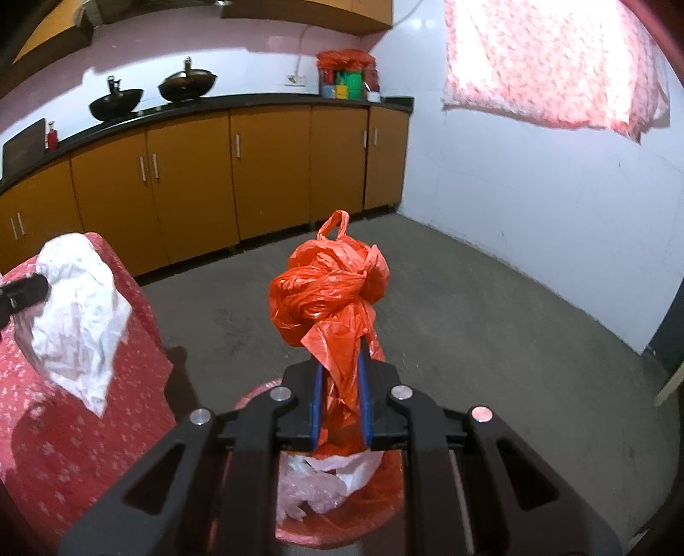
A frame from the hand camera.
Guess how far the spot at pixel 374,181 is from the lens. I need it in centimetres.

about 155.8 cm

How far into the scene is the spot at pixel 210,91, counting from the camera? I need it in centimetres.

about 114.7 cm

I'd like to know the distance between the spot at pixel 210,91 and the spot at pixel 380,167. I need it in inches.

about 46.8 in

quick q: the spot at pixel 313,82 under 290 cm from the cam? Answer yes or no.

yes

